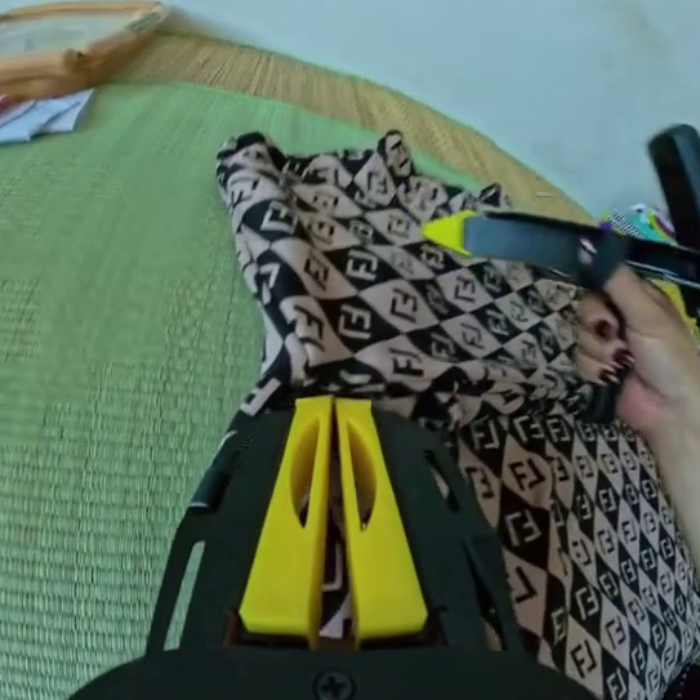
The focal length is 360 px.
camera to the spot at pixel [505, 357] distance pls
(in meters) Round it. 0.33 m, roughly.
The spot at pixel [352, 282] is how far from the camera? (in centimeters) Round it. 28 cm or so.
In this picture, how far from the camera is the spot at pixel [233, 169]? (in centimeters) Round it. It's about 29 cm away.
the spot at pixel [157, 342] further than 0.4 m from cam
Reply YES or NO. NO.
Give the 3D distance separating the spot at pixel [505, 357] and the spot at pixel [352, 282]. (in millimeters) That's roughly 162 mm.
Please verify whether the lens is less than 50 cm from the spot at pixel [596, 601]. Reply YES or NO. YES.
